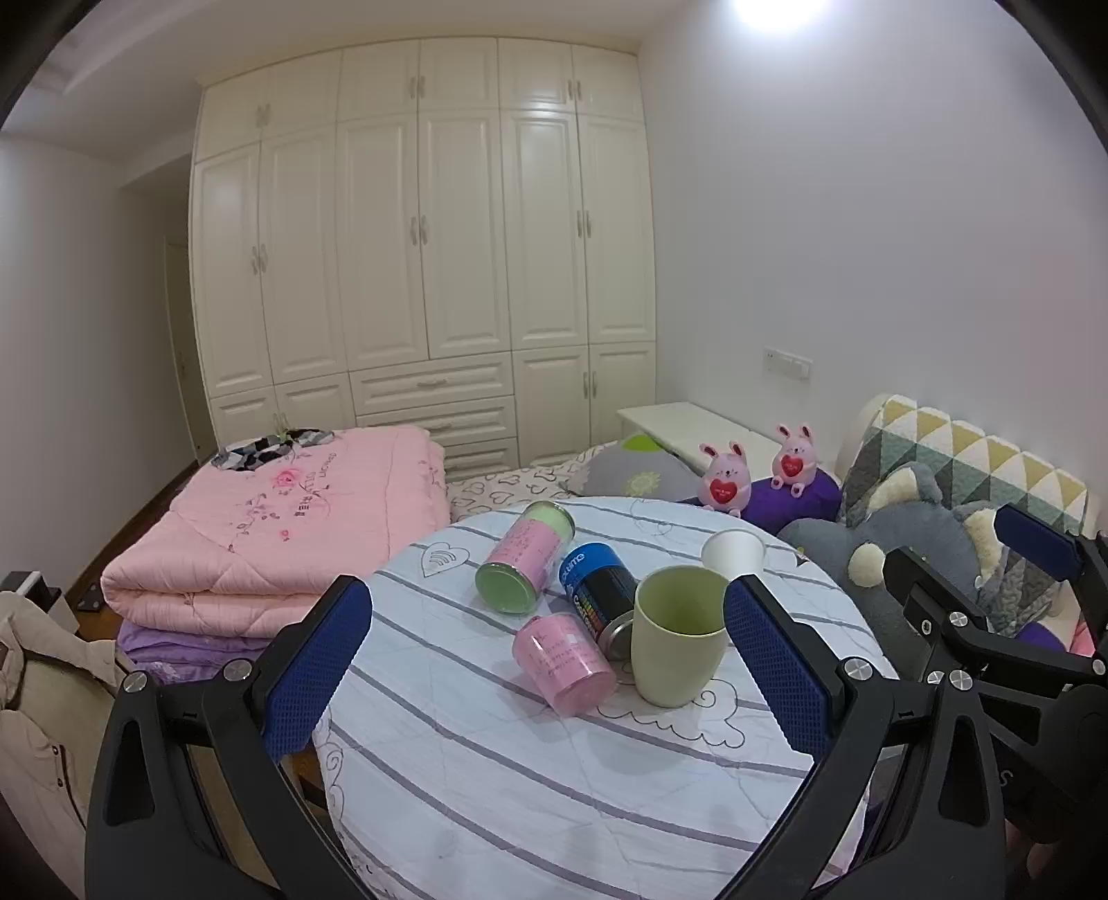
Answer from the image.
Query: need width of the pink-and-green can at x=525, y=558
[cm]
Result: 5.9 cm
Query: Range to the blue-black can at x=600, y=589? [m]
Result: 0.365 m
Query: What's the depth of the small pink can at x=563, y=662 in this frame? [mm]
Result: 291 mm
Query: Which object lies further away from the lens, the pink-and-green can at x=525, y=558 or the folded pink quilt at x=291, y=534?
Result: The folded pink quilt
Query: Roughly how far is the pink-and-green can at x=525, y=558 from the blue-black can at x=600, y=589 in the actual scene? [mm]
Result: 83 mm
